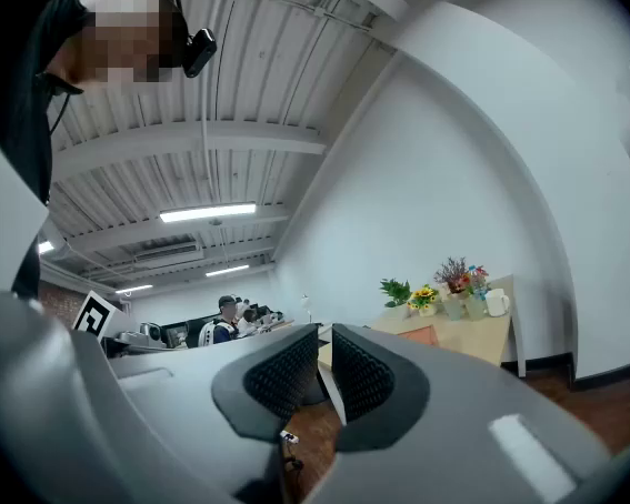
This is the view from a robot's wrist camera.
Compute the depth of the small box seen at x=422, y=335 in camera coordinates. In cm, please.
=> approx. 53.8 cm
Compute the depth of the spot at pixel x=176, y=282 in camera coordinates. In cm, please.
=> approx. 381.5 cm
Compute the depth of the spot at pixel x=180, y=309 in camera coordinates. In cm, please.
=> approx. 388.9 cm
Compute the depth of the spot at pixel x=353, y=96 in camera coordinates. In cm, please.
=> approx. 119.0 cm
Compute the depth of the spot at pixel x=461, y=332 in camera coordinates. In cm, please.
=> approx. 50.0 cm
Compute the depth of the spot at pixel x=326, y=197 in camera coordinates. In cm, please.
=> approx. 212.7 cm
